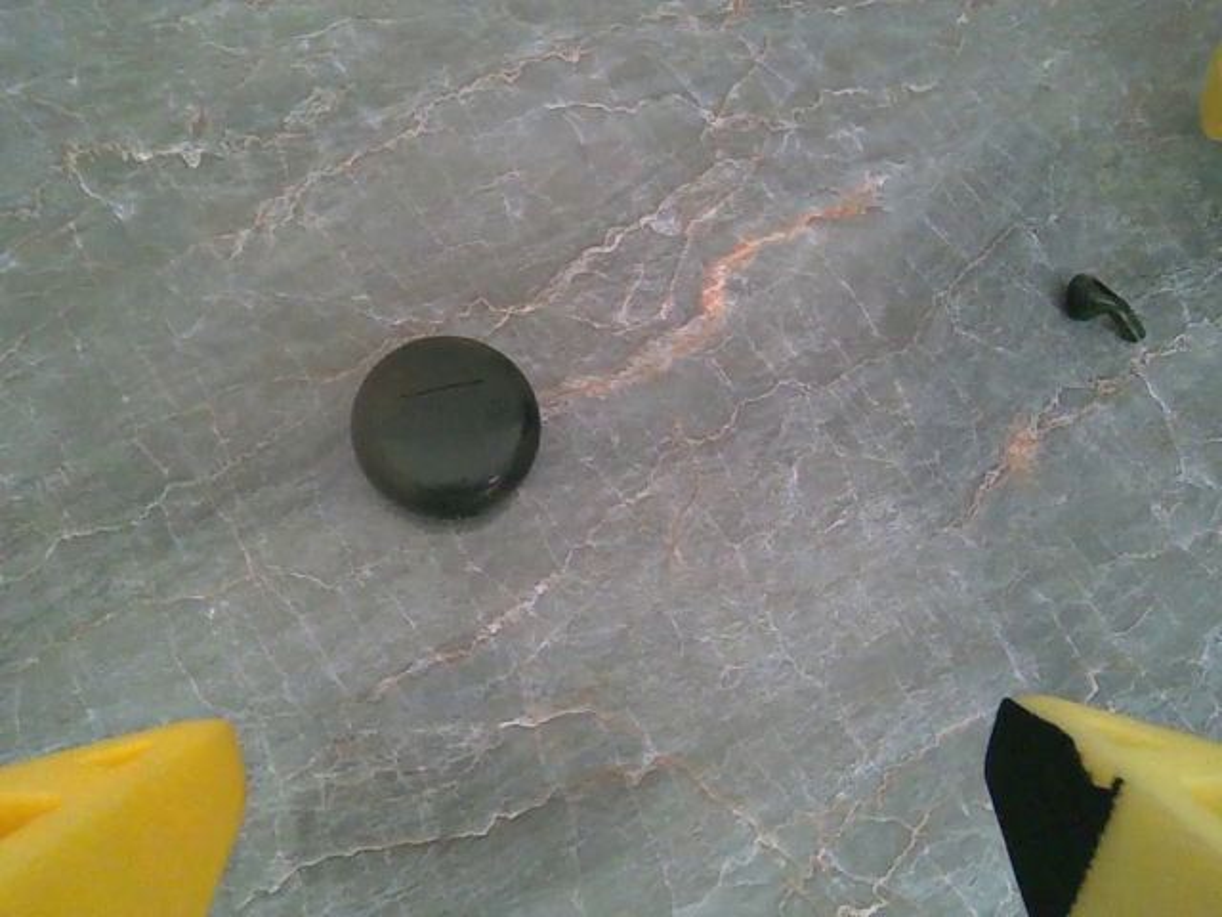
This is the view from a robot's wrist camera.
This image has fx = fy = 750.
The black case width?
a) 7.9 cm
b) 3.0 cm
c) 1.8 cm
d) 4.9 cm
d
Quick one: the black case or the black earbud, which is farther out from the camera?
a) the black earbud
b) the black case
a
